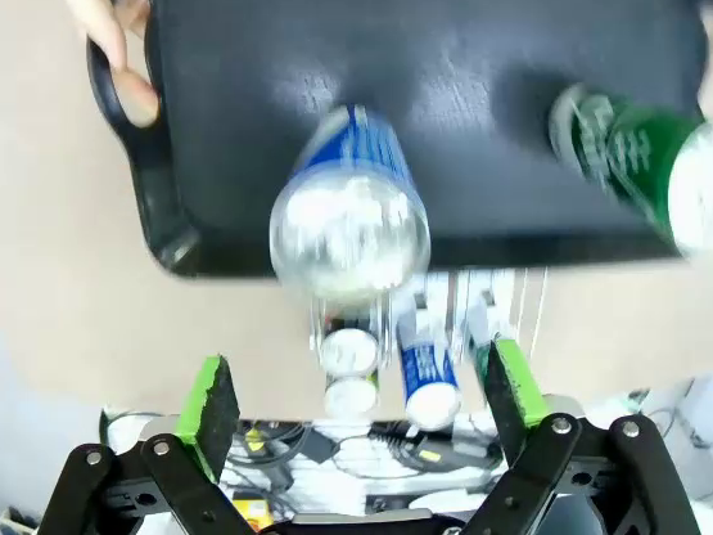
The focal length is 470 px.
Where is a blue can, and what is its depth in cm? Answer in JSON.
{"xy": [432, 387], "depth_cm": 38.6}
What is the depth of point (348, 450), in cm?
80.1
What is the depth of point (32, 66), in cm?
43.5
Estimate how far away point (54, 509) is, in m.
0.078
